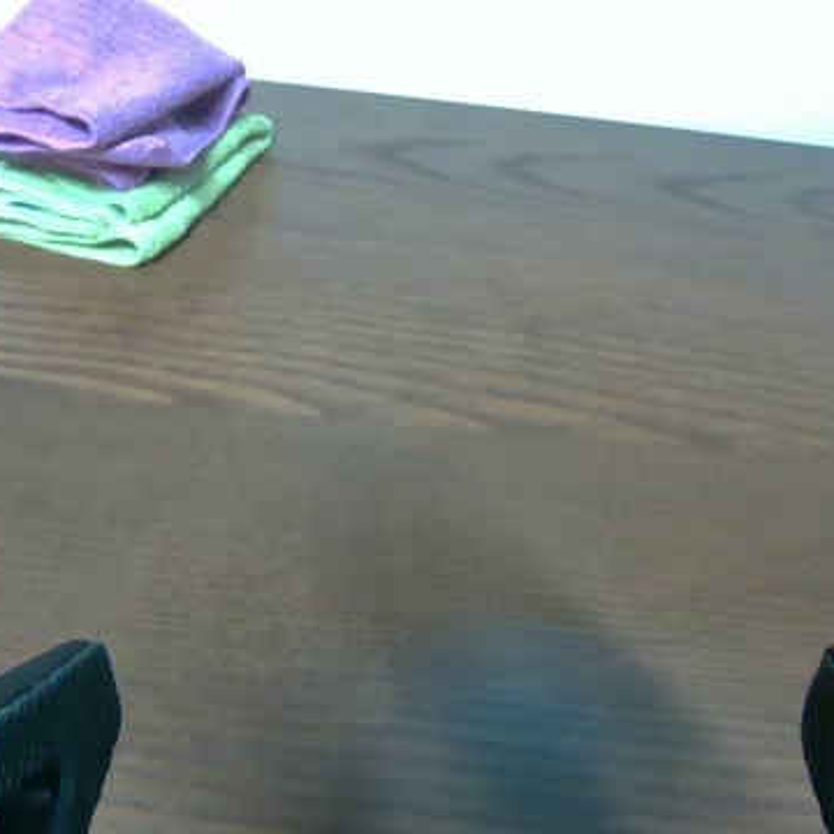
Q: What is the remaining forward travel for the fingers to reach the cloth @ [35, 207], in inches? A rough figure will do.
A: 13in more.
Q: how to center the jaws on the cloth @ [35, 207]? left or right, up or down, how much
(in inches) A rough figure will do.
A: Jog 8in to the left and 0in up.
